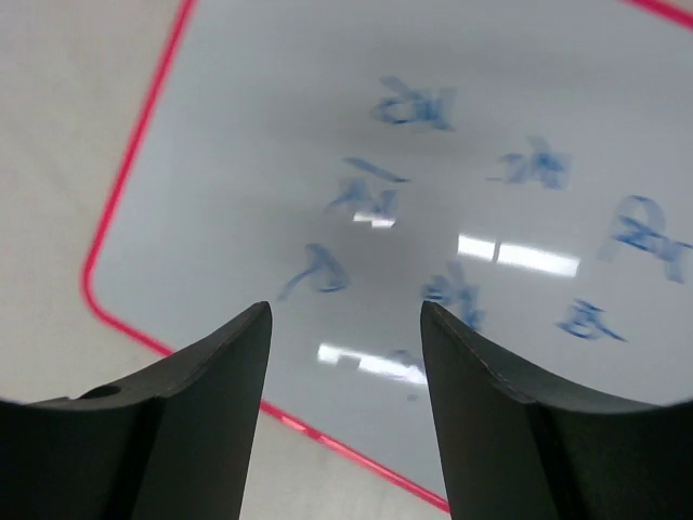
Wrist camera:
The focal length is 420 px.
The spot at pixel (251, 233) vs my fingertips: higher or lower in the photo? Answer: higher
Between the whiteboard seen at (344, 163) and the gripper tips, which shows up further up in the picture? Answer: the whiteboard seen at (344, 163)
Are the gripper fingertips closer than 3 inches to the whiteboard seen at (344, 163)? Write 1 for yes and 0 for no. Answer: 0
